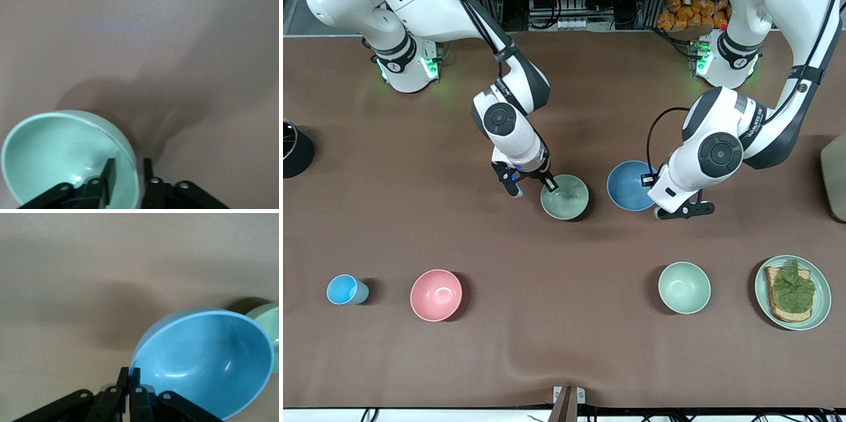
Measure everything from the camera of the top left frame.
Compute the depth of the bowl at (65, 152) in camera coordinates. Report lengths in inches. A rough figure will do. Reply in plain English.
Measured from the camera, the bowl at (65, 152) is 7 inches away.
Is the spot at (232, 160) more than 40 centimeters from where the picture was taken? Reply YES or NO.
NO.
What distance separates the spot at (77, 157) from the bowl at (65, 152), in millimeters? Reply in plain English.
Taking depth into account, the spot at (77, 157) and the bowl at (65, 152) are 14 millimeters apart.
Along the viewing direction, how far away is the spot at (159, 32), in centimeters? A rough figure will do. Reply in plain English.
The estimated depth of the spot at (159, 32) from the camera is 16 centimeters.
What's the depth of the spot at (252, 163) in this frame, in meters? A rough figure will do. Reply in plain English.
From the lens, the spot at (252, 163) is about 0.20 meters away.
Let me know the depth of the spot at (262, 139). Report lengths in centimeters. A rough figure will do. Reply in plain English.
Along the camera's viewing axis, the spot at (262, 139) is 19 centimeters out.
